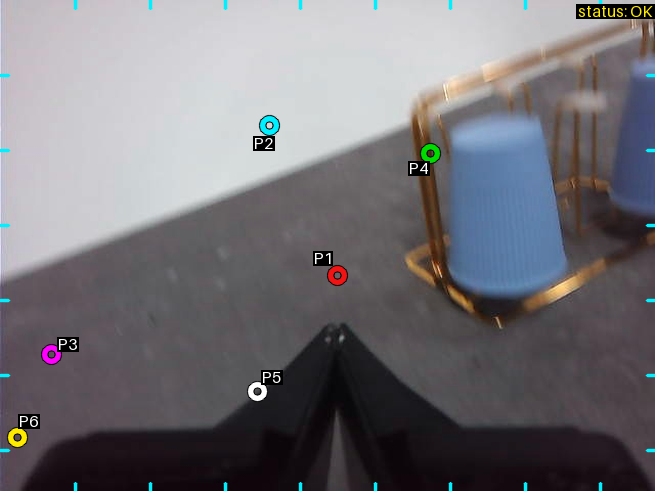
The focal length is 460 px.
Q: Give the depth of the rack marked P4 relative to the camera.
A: Measured from the camera, the rack marked P4 is 35.2 cm away.
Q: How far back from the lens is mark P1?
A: Mark P1 lies at roughly 47.3 cm from the camera.
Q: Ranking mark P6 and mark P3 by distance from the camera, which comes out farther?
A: Between mark P6 and mark P3, the object deeper in the scene is mark P3.
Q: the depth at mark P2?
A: Mark P2 has a depth from the camera of 73.5 cm.
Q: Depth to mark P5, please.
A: Measured from the camera, mark P5 is 36.2 cm away.
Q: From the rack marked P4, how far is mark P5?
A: Straight-line distance, the rack marked P4 to mark P5: 22.6 cm.
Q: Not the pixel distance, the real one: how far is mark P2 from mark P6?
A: Going straight from mark P2 to mark P6 covers 52.1 cm.
